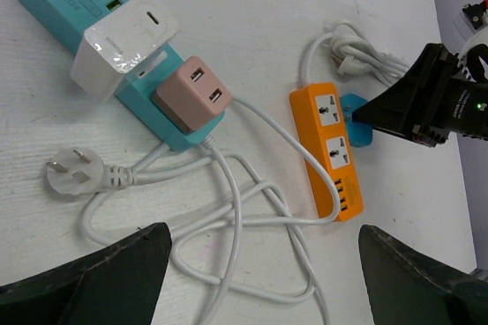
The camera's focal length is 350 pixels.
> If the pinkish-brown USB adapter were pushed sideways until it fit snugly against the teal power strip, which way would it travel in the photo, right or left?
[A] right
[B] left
[B] left
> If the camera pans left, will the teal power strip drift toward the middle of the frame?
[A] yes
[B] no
[A] yes
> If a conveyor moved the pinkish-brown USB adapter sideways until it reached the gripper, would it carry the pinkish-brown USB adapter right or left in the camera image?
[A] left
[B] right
[B] right
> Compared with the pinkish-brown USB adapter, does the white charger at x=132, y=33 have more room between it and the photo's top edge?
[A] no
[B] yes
[A] no
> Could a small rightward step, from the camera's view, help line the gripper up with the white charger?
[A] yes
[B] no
[B] no
